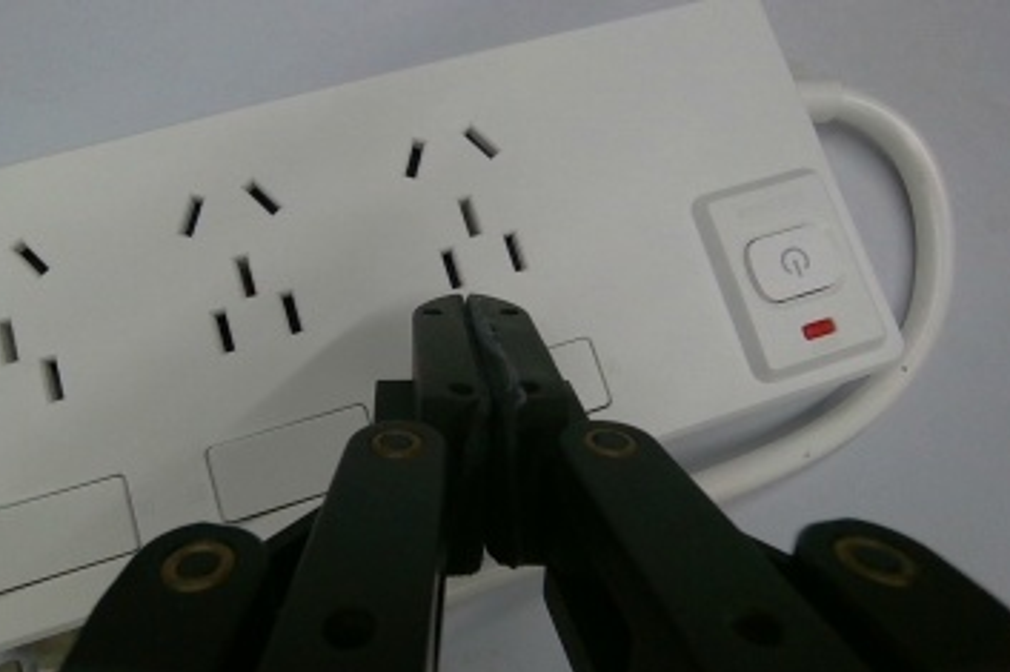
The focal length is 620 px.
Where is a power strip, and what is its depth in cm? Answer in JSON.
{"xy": [113, 327], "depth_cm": 11.4}
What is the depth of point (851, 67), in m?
0.16
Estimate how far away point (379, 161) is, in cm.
12.2
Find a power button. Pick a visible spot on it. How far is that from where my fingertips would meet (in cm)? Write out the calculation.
Where the fingertips would meet: at (479, 354), depth ≈ 11.2 cm
Power button: at (791, 255), depth ≈ 12.0 cm
Forward = object depth − fingertip depth = 12.0 − 11.2 = 0.8 cm
Right of the fingertips ≈ 6.1 cm
Down from the fingertips ≈ -1.9 cm
Straight-line distance = √(forward² + right² + down²) = √(0.8² + 6.1² + (-1.9)²) = 6.4 cm
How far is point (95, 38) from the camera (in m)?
0.15
